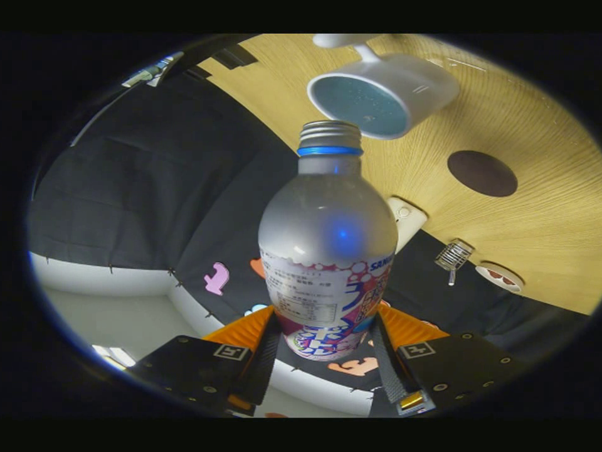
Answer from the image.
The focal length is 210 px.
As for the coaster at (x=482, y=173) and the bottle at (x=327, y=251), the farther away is the coaster.
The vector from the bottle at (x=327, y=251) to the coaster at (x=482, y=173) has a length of 19.9 centimetres.
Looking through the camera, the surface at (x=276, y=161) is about 84.0 centimetres away.
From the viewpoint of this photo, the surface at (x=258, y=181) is 86.0 centimetres away.
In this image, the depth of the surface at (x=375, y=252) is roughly 7.3 centimetres.
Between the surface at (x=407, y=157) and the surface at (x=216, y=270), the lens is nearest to the surface at (x=407, y=157).
